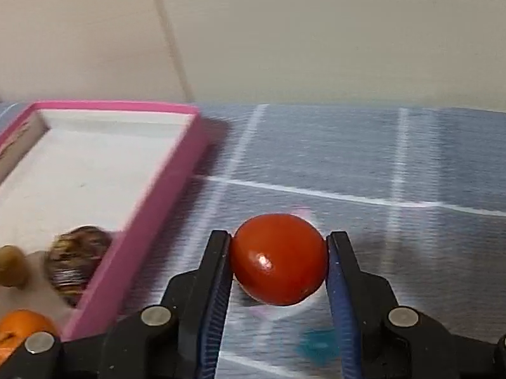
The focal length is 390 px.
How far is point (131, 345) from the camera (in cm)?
6.6
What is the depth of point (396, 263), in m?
0.17
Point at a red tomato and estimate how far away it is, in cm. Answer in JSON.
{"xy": [278, 253], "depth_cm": 10.6}
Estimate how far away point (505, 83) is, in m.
0.25
